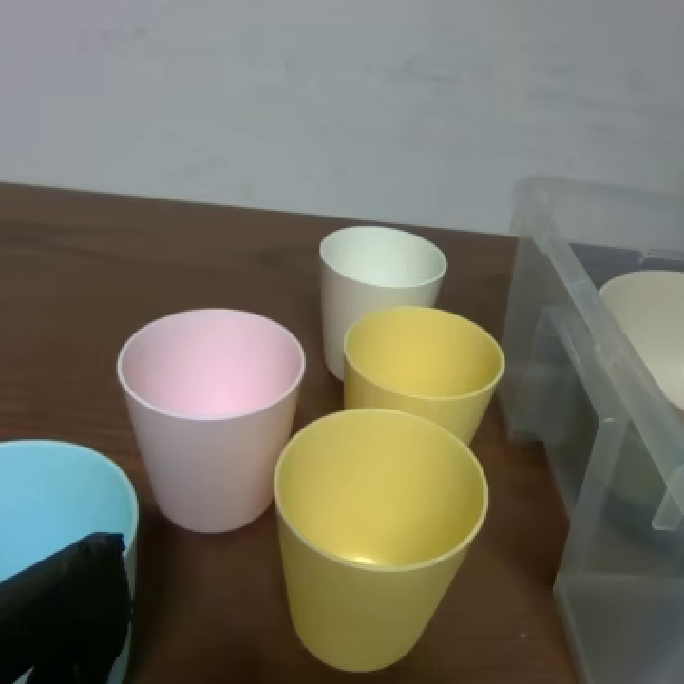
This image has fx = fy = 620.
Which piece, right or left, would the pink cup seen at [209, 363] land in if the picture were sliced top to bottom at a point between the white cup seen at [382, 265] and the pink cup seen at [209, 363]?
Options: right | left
left
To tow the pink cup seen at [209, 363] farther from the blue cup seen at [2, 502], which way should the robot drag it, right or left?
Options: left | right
right
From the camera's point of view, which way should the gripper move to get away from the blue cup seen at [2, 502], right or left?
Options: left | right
right
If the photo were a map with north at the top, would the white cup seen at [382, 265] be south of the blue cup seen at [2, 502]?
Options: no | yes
no
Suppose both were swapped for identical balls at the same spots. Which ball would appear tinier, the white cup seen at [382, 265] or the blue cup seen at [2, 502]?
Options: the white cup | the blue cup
the white cup
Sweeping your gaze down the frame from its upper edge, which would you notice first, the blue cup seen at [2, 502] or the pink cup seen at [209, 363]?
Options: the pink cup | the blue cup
the pink cup
